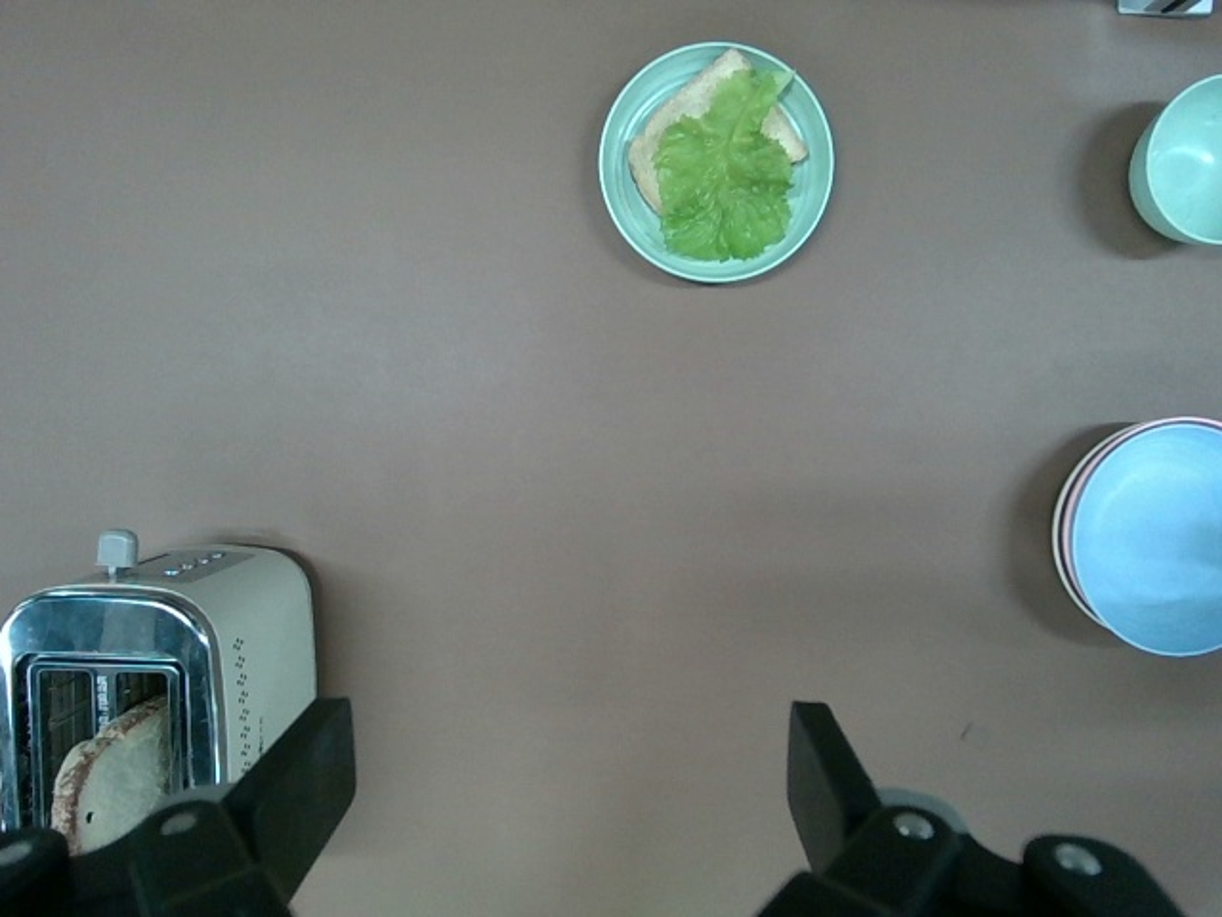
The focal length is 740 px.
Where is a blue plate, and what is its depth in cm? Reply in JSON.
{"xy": [1148, 516], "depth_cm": 65.5}
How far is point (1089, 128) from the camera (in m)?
0.646
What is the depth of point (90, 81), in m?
0.640
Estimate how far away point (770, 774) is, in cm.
68.8
